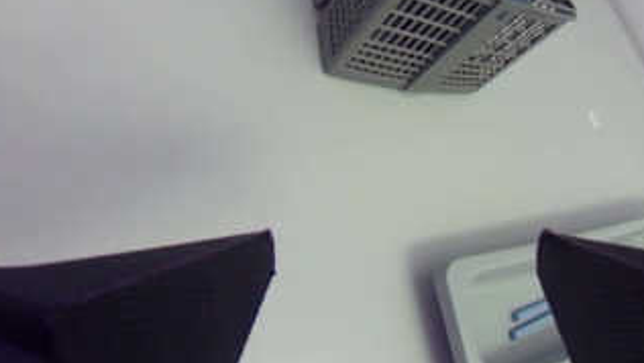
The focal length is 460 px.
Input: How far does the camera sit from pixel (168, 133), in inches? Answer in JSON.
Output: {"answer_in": 10.0}
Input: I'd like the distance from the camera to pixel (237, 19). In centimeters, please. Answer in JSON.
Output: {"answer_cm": 30.3}
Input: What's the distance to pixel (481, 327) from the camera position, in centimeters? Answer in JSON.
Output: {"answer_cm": 28.6}
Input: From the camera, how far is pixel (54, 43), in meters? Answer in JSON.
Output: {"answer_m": 0.239}
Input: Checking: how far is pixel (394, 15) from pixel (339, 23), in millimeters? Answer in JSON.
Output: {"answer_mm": 52}
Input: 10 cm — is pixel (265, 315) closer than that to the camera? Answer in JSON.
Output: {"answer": false}
